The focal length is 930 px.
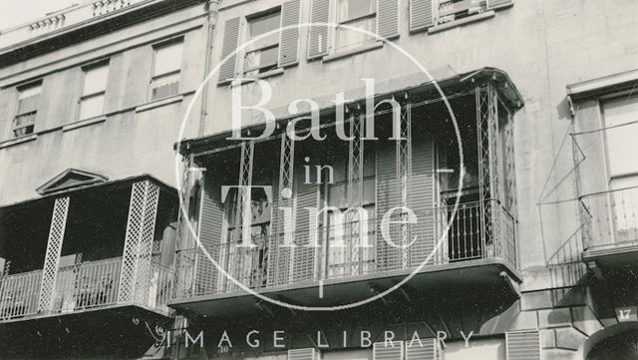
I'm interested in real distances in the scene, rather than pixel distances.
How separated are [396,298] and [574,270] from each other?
3.01 m

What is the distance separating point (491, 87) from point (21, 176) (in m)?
12.9

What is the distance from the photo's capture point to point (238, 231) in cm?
1802

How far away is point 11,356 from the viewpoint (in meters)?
20.5

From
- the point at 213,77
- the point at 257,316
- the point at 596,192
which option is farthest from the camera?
the point at 213,77

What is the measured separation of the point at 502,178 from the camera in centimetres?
1576

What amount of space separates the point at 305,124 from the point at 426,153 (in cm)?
233

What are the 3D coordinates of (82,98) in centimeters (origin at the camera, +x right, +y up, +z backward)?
(-596, 206, -2345)

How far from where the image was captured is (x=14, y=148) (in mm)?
23781

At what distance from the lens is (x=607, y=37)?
16.0 metres

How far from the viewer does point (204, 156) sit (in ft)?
62.3

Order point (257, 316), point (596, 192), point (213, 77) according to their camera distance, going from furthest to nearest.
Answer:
point (213, 77), point (257, 316), point (596, 192)

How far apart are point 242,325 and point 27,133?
32.5 feet

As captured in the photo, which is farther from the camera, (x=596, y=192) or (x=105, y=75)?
(x=105, y=75)

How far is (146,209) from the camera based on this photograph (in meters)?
18.8

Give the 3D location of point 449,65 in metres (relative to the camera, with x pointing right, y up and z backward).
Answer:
(2.45, 2.16, -17.52)

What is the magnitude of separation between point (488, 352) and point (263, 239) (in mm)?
5205

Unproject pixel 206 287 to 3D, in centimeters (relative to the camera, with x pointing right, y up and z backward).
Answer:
(-215, -206, -1783)

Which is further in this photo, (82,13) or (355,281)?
(82,13)

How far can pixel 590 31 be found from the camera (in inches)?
641

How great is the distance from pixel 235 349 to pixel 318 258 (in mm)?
2471

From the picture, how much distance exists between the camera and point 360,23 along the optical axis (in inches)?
772
